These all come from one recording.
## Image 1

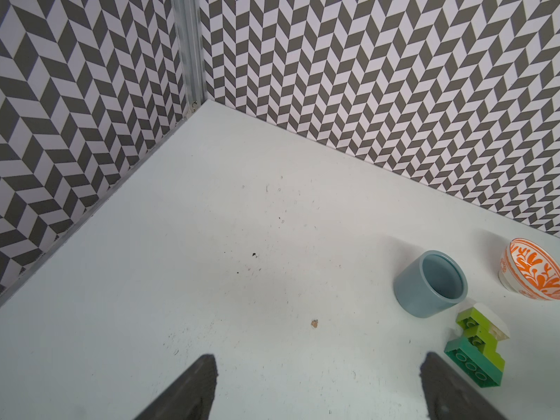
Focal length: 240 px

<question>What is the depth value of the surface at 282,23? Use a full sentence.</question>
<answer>The surface at 282,23 appears at a camera distance of 0.450 m.</answer>
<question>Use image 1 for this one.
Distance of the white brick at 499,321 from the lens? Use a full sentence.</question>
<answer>Looking through the camera, the white brick at 499,321 is about 0.319 m away.</answer>
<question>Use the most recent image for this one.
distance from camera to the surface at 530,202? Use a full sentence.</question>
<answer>From where the picture was taken, the surface at 530,202 is about 0.504 m away.</answer>
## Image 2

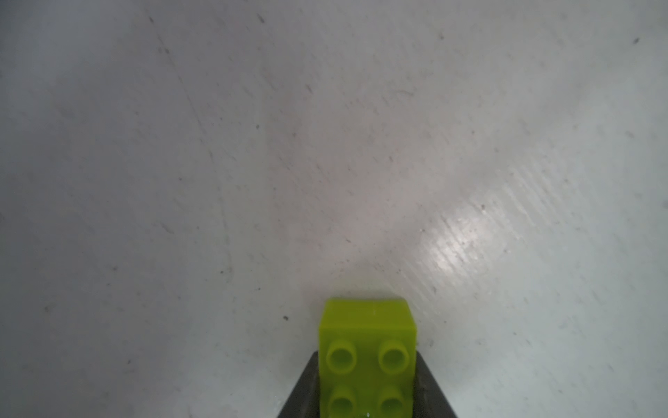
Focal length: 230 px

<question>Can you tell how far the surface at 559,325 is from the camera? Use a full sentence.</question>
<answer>The distance from the camera to the surface at 559,325 is 0.087 m.</answer>
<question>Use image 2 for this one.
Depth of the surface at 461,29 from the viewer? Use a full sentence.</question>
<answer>The camera is separated from the surface at 461,29 by 0.071 m.</answer>
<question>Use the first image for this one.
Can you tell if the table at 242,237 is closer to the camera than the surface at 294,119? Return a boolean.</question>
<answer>true</answer>
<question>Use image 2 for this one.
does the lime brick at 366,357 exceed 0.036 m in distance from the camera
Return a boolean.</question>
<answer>true</answer>
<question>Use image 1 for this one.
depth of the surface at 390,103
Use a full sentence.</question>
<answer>The distance between the lens and the surface at 390,103 is 0.474 m.</answer>
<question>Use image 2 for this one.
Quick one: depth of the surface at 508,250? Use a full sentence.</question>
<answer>Measured from the camera, the surface at 508,250 is 0.082 m away.</answer>
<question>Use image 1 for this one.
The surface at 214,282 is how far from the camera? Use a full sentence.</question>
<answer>The surface at 214,282 sits 0.326 m from the camera.</answer>
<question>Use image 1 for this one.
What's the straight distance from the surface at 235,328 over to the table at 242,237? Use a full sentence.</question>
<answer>As the crow flies, the surface at 235,328 to the table at 242,237 is 0.127 m.</answer>
